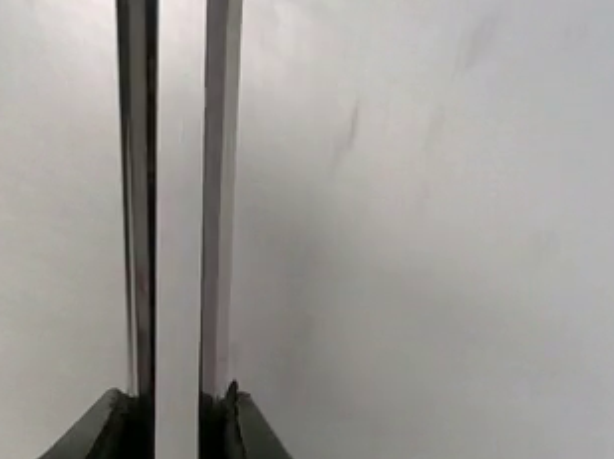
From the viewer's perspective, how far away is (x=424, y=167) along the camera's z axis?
9.27 inches

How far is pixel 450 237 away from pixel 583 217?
1.56 inches

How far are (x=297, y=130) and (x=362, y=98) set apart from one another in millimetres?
21

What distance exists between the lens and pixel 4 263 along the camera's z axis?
0.224 metres

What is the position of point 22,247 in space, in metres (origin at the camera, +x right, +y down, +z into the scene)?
(-0.084, 0.005, 0.224)

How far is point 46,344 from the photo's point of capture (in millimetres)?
227

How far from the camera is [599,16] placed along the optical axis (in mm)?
236

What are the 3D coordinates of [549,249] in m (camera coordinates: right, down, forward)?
(0.071, 0.007, 0.242)

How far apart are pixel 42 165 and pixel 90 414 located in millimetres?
119

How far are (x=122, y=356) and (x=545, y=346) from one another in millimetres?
129

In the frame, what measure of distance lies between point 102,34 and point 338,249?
0.091 m

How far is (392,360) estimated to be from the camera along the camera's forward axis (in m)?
0.240

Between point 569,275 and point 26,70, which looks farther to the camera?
point 569,275

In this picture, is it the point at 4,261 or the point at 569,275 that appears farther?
the point at 569,275

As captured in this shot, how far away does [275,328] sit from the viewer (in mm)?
235

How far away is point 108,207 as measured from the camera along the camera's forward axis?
8.90 inches

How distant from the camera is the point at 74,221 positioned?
0.738 feet

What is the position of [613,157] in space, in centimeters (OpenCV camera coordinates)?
(8.8, -2.0, 24.1)

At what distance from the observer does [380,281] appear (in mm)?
237

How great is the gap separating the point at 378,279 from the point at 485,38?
7.4 cm
